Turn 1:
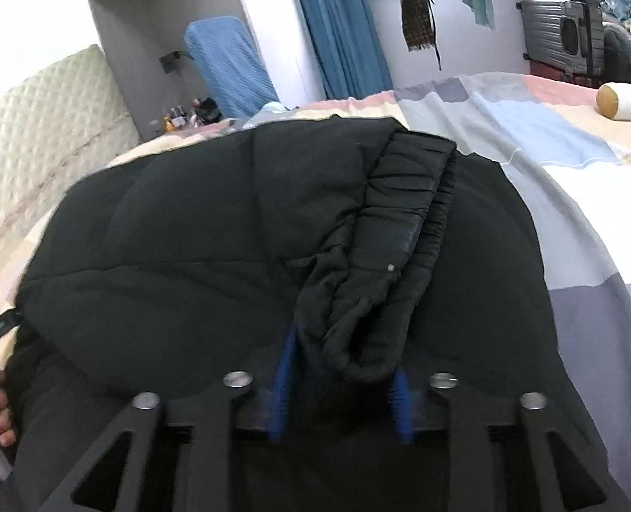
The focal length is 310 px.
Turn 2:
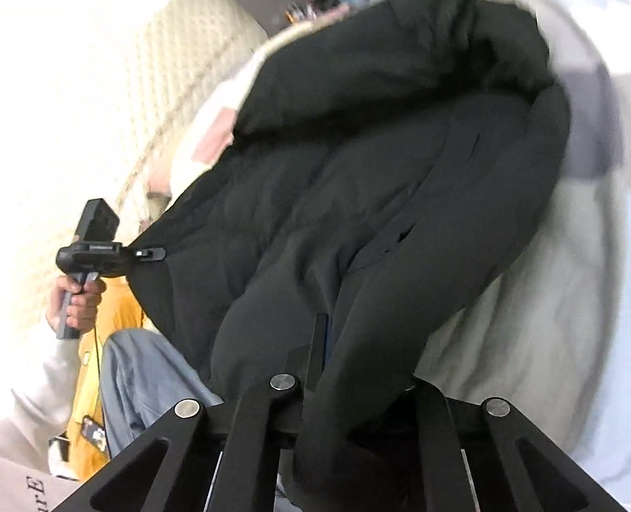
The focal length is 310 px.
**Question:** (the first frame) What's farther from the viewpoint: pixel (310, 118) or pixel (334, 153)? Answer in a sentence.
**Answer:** Pixel (310, 118) is deeper.

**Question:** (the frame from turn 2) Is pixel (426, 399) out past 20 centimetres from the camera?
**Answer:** No.

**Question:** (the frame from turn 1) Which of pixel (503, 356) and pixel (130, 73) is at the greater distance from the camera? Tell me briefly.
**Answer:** Farther: pixel (130, 73)

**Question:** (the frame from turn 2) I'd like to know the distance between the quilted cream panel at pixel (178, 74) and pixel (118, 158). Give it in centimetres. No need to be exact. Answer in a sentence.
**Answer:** It's about 38 centimetres.

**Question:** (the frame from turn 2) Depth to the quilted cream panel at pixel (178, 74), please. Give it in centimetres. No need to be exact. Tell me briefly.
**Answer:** 92 centimetres from the camera.

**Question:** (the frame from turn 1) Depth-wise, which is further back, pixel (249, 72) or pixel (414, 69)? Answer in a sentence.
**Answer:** Pixel (414, 69) is farther.

